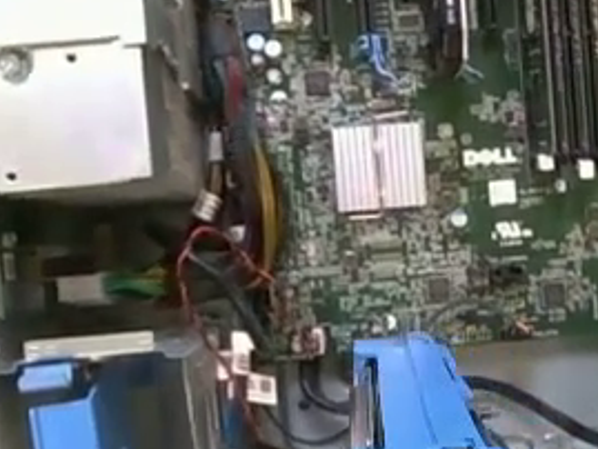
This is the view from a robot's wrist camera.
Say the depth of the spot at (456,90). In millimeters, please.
451 mm.
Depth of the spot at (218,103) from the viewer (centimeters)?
40.1 cm.
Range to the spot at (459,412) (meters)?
0.140 m.
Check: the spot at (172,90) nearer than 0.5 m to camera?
Yes.
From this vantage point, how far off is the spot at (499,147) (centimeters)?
45.0 cm.
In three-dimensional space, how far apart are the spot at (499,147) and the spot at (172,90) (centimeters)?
17.9 cm.
